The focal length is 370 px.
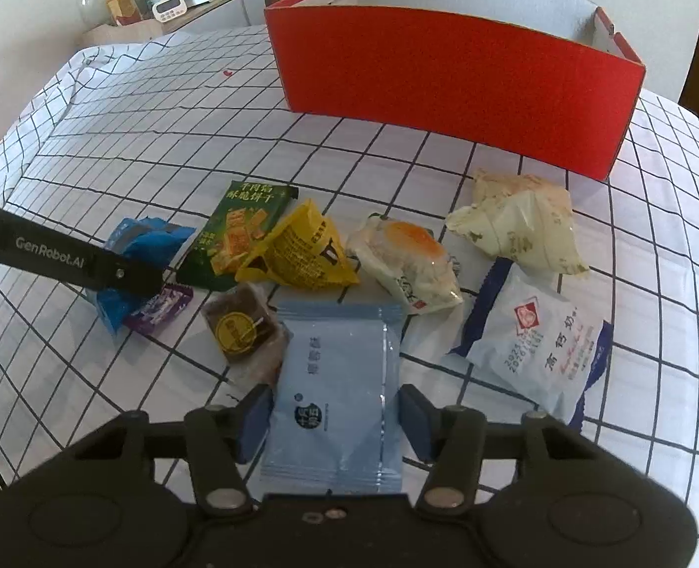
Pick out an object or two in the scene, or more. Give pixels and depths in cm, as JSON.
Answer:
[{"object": "counter", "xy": [146, 132], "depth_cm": 34.5}, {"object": "open box", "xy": [453, 67], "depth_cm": 21.4}, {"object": "snack packets", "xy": [305, 251], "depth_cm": 18.4}]

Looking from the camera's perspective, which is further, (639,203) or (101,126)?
(101,126)

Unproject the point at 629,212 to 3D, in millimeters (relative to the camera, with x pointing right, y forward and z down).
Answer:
(208, 214, -56)

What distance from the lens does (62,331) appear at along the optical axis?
0.684ft

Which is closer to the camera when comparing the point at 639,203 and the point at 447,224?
the point at 447,224

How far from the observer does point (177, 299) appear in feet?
0.691

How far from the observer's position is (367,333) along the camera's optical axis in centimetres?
14.4

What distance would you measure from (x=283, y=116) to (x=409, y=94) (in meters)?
0.122

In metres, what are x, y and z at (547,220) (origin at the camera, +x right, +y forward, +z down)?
(0.102, 0.169, -0.034)

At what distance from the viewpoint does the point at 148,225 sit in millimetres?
205

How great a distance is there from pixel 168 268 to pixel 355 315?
141 mm

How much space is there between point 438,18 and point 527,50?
0.190ft

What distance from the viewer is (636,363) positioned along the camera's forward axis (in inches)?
6.16

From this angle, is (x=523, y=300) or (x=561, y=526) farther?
(x=523, y=300)

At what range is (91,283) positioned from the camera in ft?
0.443

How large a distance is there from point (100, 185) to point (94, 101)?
0.338m

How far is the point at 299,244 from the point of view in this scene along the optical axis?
0.183m

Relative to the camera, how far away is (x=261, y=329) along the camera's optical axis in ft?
0.556
